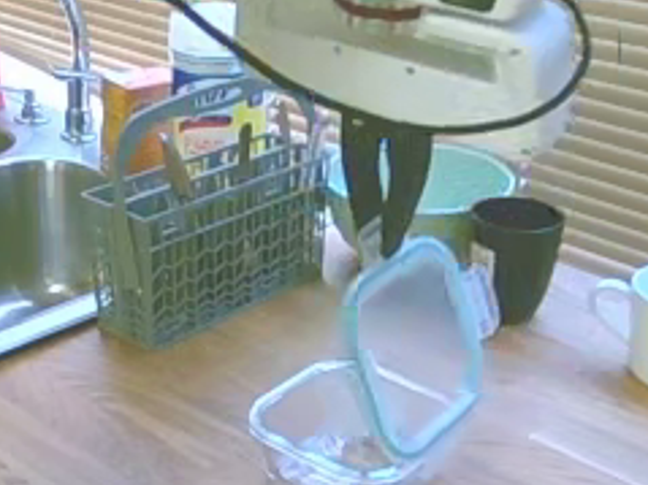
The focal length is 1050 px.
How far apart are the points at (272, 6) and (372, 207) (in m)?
0.130
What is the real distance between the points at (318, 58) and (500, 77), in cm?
11.1
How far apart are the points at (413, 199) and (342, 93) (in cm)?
7.9
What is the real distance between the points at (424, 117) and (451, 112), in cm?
1.8
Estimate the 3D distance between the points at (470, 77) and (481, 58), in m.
0.011
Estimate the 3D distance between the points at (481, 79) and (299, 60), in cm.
11.4
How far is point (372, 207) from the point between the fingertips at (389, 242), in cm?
3.3
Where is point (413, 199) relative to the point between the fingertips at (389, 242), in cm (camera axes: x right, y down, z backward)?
1.1, -2.3, 3.1
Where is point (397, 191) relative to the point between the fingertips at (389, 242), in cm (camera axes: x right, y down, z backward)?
0.0, -2.6, 4.3
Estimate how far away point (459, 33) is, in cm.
52.3
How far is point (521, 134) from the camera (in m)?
0.533
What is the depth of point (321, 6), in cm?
57.0
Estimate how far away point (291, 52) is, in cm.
59.7
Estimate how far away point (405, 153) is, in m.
0.596
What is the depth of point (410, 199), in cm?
62.2
